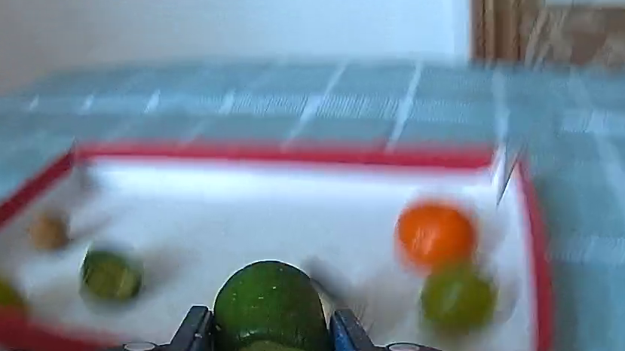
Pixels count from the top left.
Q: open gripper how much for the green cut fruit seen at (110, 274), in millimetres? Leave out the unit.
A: 32
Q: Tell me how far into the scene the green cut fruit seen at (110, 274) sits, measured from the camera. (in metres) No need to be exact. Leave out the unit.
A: 0.28
